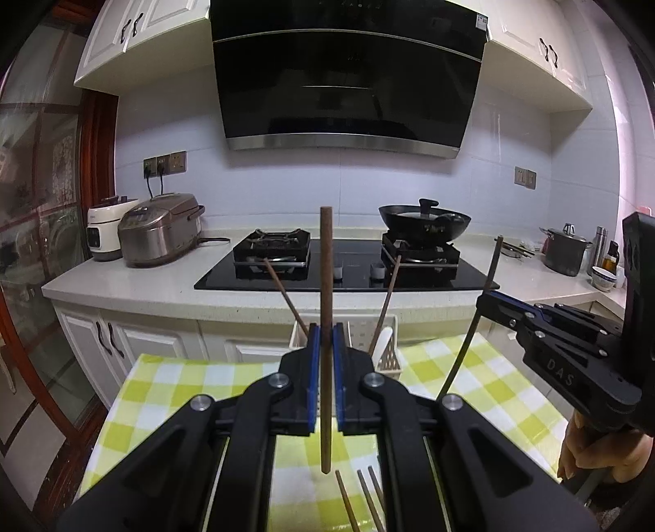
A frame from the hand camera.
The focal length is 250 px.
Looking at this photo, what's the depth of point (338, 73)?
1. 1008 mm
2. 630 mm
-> 2
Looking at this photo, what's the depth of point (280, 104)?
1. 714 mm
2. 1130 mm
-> 1
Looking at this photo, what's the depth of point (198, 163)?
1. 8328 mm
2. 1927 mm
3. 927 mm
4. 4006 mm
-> 3
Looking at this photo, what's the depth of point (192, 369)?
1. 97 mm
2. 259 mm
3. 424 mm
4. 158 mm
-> 3
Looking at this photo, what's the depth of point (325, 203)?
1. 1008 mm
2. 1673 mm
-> 1
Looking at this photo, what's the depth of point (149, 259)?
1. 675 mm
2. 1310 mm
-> 1
